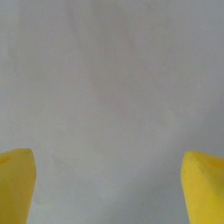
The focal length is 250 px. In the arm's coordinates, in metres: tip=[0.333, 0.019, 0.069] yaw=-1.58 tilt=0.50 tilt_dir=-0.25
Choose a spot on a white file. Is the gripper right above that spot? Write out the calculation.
White file: at (120, 49)
Going straight down, the gripper lands at: (96, 128)
Gap right in the picture ≈ 0.015 m
Gap up in the picture ≈ 0.050 m
Picture right, in the arm's axes = (cos(yaw), sin(yaw)) = (cos(-1.58), sin(-1.58)) = (-0.009, -1.000)
Picture up, in the arm's axes = (-sin(yaw), cos(yaw)) = (1.000, -0.009)
Move = gap right × picture right + gap up × picture up = 0.015 × (-0.009, -1.000) + 0.050 × (1.000, -0.009) = (0.050, -0.015) m
New position = tip + move = (0.333, 0.019) + (0.050, -0.015) = (0.383, 0.004) m
Length of the move = √(0.050² + (-0.015)²) = 0.052 m
Lined up (within 0.02 m)? 0.052 ≥ 0.02, so no
